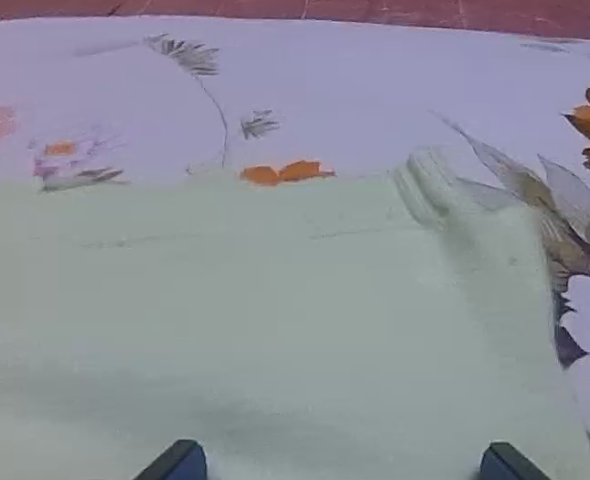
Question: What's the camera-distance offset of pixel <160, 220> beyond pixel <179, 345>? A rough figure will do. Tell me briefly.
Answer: Approximately 51 mm.

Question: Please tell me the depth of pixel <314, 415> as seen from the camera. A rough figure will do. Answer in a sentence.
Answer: The depth is 173 mm.

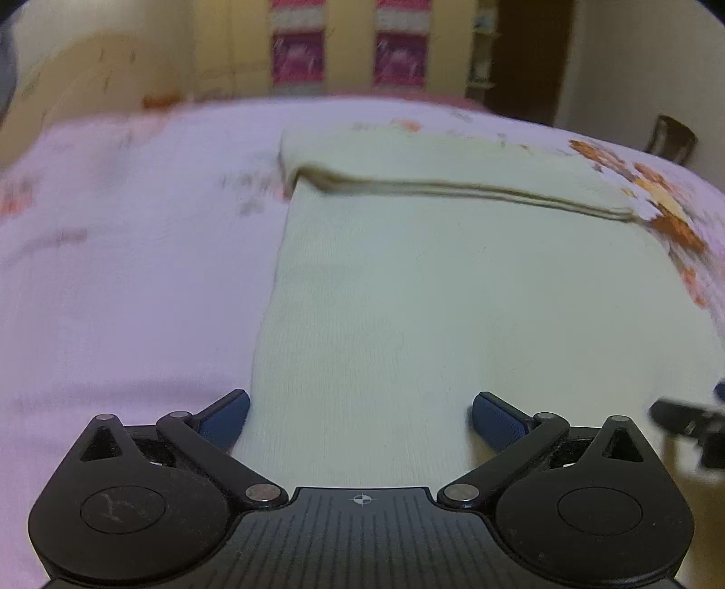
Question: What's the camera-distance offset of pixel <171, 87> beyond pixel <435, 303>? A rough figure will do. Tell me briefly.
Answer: Approximately 1351 mm.

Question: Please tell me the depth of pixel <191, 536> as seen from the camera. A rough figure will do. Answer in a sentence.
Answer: The depth is 44 mm.

